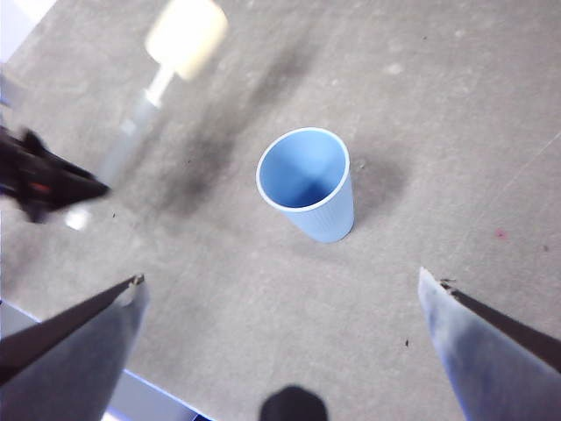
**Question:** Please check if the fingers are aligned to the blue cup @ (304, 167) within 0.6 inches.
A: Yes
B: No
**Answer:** B

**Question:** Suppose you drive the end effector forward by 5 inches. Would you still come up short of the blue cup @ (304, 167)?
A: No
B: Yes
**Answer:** B

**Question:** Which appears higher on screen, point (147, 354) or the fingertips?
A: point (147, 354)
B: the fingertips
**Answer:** B

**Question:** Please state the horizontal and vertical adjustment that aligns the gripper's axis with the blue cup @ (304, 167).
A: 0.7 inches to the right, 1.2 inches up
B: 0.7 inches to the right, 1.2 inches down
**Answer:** B

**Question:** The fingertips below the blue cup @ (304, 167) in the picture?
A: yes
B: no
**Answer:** A

